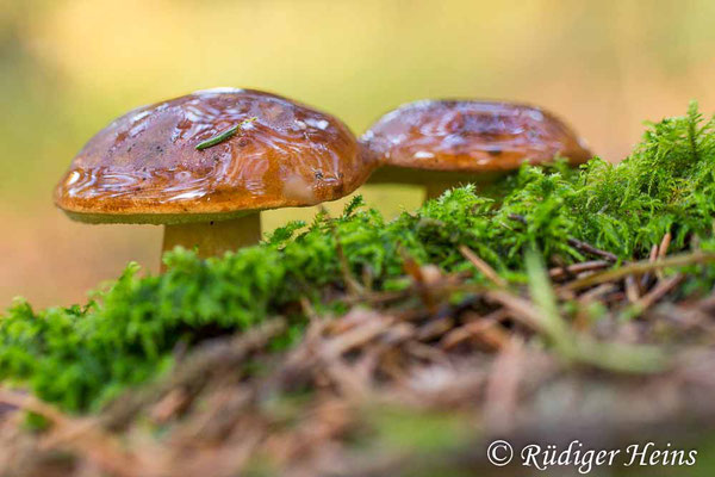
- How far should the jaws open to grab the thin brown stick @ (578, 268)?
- 0.002 m
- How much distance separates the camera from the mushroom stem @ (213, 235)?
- 0.219 m
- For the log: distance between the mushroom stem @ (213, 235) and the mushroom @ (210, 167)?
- 0.033 m
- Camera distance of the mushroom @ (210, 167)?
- 0.191 m
